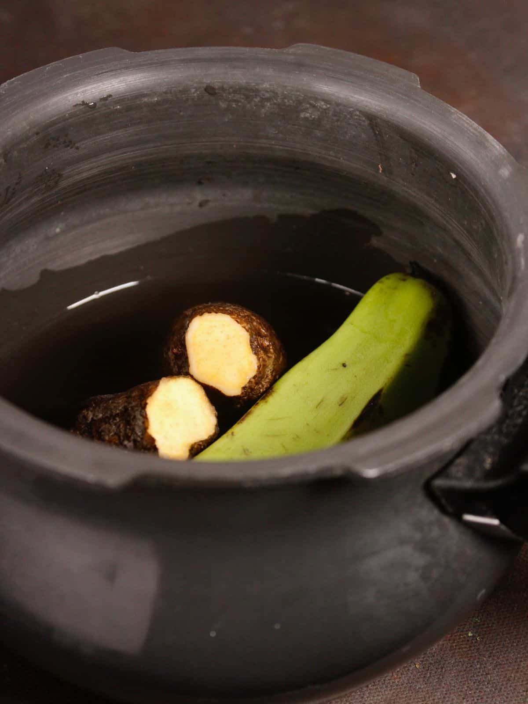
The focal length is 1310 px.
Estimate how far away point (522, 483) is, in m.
0.419
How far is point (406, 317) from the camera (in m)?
0.537
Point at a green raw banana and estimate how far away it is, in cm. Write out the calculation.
Location: (351, 375)
Opposite edges: (203, 460), (449, 306)
Size in pixels = √((449 − 203)² + (460 − 306)²) = 290 px
Real size ≈ 11.5 cm
Distance from the camera = focal length × real size / size in pixels = 1310 × 11.5 / 290 = 51.9 cm
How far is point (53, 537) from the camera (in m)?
0.422
